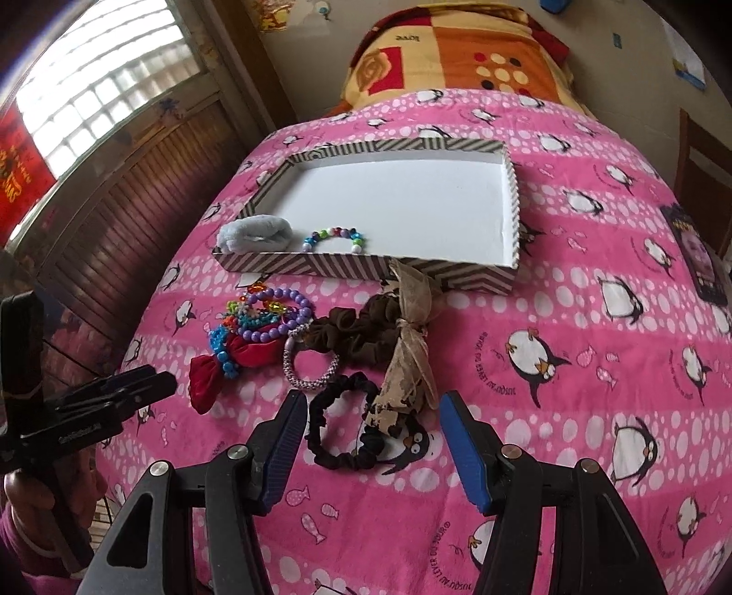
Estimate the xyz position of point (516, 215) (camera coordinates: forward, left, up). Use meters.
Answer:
(0.209, -0.129, 0.095)

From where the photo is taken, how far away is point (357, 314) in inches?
9.42

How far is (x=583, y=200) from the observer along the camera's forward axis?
9.55 inches

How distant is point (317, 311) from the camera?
253mm

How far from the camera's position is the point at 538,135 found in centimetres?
30.4

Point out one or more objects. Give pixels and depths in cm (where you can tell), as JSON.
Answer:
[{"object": "striped shallow box", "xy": [362, 268], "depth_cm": 23.8}, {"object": "orange pillow", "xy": [458, 60]}, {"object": "multicoloured bead bracelet", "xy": [334, 238]}, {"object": "dark phone", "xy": [696, 256]}, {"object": "pale blue scrunchie", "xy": [254, 234], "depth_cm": 27.1}]

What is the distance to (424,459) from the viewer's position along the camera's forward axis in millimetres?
168

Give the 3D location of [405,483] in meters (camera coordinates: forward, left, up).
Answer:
(0.163, -0.024, -0.103)

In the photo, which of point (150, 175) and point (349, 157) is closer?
point (349, 157)

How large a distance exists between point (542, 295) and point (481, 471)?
189 mm

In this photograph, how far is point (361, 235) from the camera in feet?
0.944

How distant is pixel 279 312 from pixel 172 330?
7.12 inches

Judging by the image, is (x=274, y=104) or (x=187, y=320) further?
(x=274, y=104)

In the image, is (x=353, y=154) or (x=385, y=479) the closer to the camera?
(x=385, y=479)

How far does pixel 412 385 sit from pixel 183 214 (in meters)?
0.652

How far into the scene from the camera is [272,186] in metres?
0.368

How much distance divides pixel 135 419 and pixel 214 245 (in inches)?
10.66

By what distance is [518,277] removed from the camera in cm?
21.8
